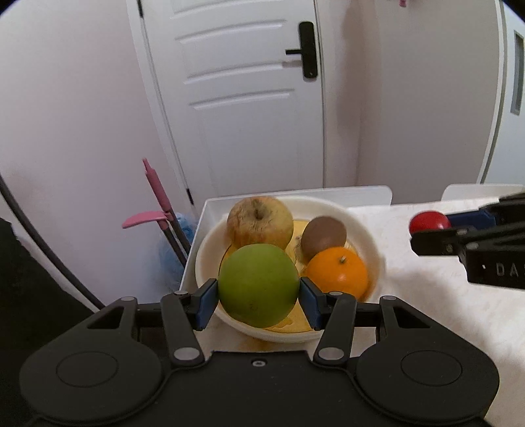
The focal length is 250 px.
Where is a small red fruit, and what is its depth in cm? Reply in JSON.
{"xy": [430, 220], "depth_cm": 14.6}
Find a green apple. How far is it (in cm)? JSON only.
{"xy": [258, 278], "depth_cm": 12.7}
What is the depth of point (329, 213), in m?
0.308
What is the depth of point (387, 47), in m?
0.605
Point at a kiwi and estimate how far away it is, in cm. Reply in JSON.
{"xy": [323, 233], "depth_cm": 26.0}
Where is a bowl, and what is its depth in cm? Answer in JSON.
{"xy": [216, 243], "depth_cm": 28.6}
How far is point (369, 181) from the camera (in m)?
1.095
